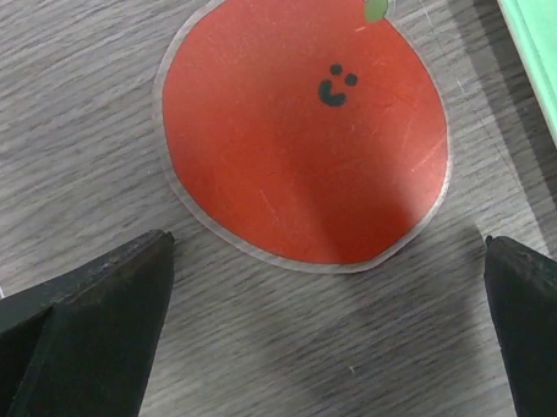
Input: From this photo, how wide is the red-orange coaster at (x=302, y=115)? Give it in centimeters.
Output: It's about 7.9 centimeters across.
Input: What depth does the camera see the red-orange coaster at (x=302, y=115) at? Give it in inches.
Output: 6.0 inches.
